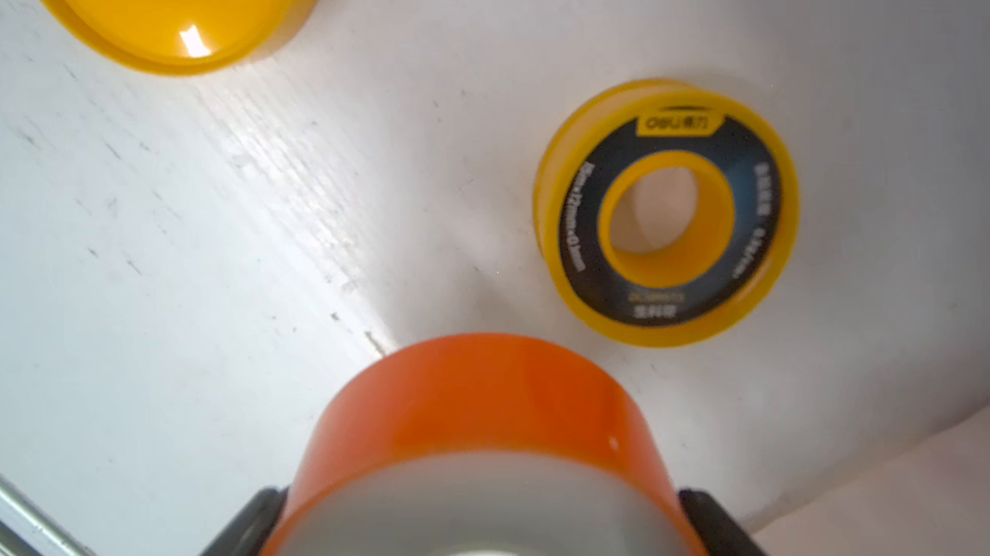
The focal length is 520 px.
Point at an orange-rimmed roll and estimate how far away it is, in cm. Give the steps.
Position in the image: (485, 547)
Opposite edges: (284, 510), (680, 510)
Size in pixels = 680 − 284 = 396 px
True size ≈ 5.4 cm
Depth = focal length × true size / size in pixels = 520 × 5.4 / 396 = 7.1 cm
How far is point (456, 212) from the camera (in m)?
0.129
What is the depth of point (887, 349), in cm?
13.9
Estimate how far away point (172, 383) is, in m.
0.144
